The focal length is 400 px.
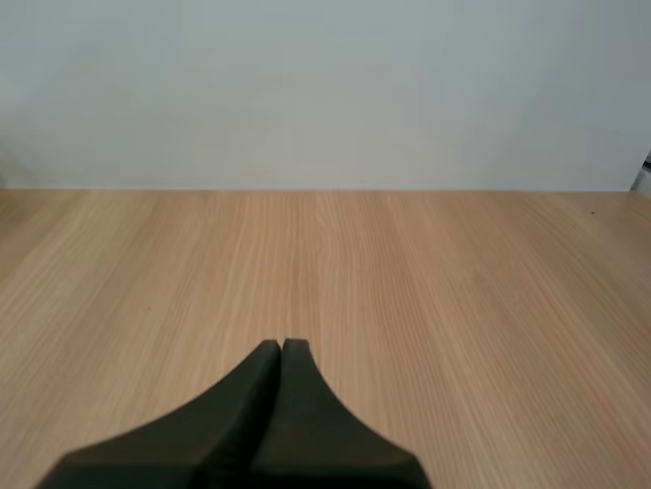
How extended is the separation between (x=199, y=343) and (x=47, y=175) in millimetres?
332

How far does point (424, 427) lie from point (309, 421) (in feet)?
0.625

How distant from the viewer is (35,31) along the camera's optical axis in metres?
0.370

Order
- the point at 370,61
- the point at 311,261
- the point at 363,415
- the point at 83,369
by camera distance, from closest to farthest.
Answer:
the point at 363,415 → the point at 83,369 → the point at 311,261 → the point at 370,61

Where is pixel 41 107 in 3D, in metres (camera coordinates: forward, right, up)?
(0.411, -0.302, 0.149)

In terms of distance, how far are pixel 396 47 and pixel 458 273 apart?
0.759 feet

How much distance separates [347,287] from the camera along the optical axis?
33.4cm

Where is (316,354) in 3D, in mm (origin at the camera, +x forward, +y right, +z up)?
(276, -8, -74)

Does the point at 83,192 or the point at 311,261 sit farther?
the point at 83,192

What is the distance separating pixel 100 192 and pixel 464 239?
1.365ft

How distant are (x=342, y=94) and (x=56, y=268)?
321mm

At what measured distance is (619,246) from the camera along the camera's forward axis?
1.307 ft

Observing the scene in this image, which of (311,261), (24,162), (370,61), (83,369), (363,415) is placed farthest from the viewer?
(24,162)

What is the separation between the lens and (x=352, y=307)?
0.316 m

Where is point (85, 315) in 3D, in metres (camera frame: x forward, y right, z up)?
(0.300, -0.186, -0.051)

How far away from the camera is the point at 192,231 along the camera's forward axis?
0.399 meters

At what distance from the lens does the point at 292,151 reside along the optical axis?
17.78 inches

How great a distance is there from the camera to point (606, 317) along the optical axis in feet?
1.028

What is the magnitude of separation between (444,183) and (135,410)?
401 millimetres

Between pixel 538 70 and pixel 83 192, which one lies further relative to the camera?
pixel 83 192

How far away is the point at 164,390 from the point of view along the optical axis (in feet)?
0.814

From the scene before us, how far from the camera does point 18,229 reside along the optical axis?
392 mm

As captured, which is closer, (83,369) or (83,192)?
(83,369)
